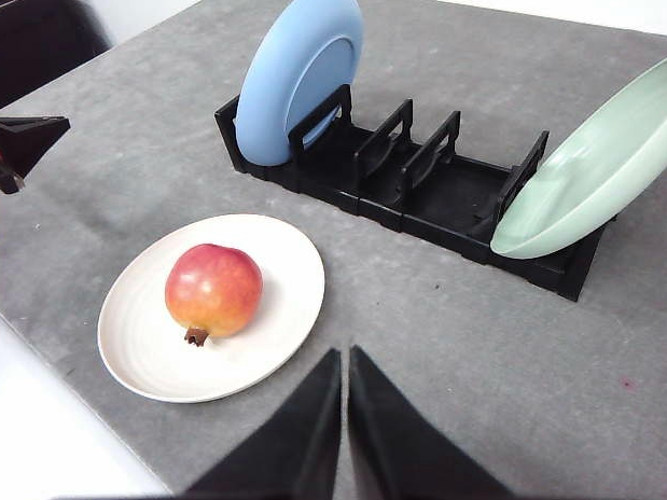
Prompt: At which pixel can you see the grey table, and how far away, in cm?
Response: 474,347, 38.8 cm

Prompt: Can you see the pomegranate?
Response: yep

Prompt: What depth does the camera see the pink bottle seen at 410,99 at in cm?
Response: not visible

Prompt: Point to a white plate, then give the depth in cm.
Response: 281,265, 47.0 cm

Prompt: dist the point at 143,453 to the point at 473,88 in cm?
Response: 55.3 cm

